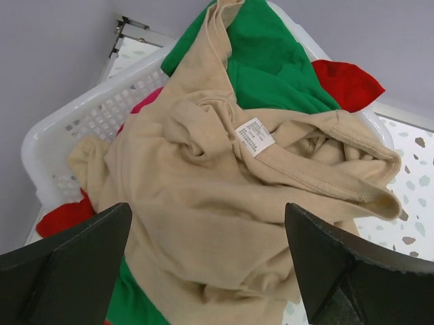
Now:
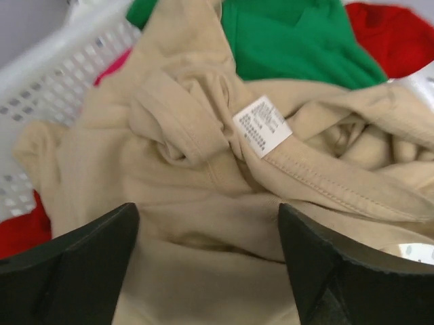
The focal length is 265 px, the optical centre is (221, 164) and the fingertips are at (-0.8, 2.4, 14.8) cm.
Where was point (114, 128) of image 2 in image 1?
[154, 136]
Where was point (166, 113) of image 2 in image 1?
[192, 124]
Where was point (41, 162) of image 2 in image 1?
[89, 167]
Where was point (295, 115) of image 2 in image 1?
[276, 130]
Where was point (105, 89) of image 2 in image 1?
[143, 113]
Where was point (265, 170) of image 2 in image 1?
[256, 165]
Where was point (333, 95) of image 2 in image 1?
[301, 117]
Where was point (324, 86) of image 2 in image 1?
[296, 112]
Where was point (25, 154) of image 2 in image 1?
[76, 162]
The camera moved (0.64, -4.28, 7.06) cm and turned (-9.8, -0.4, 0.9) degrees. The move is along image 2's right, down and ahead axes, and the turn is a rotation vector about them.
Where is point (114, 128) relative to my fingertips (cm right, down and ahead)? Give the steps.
Same point in image 1: (154, 136)
Lens distortion: small
Without the rotation = (154, 136) rotated by (9.8, 0.4, -0.9) degrees = (153, 90)
Parallax in x = 153 - 114 = 39 px
Pixels from centre = 153 - 221 = -68 px
Depth = (focal length * move right - pixels from centre * move ahead) / parallax = (265 * 0.64 - (-68) * 7.06) / 39 = (169.6 - (-480.08)) / 39 = 649.68 / 39 = 16.7 cm
Right of the camera = (x - centre x) * depth / focal length = (114 - 221) * 16.7 / 265 = -6.7 cm
Down from the camera = (y - centre y) * depth / focal length = (128 - 164) * 16.7 / 265 = -2.3 cm
From the fingertips = (right, down, depth) - fingertips = (-6.7, -2.3, 16.7) - (-0.8, 2.4, 14.8) = (-5.9, -4.7, 1.9) cm
If I closed now, would that point be between the fingertips? no
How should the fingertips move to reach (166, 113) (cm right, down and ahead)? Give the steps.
Same point in image 1: (192, 124)
Lens distortion: small
Without the rotation = (192, 124) rotated by (9.8, 0.4, -0.9) degrees = (192, 76)
Parallax in y = 76 - 113 = -37 px
Pixels from centre = 76 - 164 = -88 px
Depth = (focal length * move down - pixels from centre * move ahead) / parallax = (265 * (-4.28) - (-88) * 7.06) / (-37) = (-1134.2 - (-621.28)) / (-37) = -512.92 / (-37) = 13.9 cm
Right of the camera = (x - centre x) * depth / focal length = (166 - 221) * 13.9 / 265 = -2.9 cm
Down from the camera = (y - centre y) * depth / focal length = (113 - 164) * 13.9 / 265 = -2.7 cm
From the fingertips = (right, down, depth) - fingertips = (-2.9, -2.7, 13.9) - (-0.8, 2.4, 14.8) = (-2.1, -5.1, -0.9) cm
If I closed now, would that point be between the fingertips? no
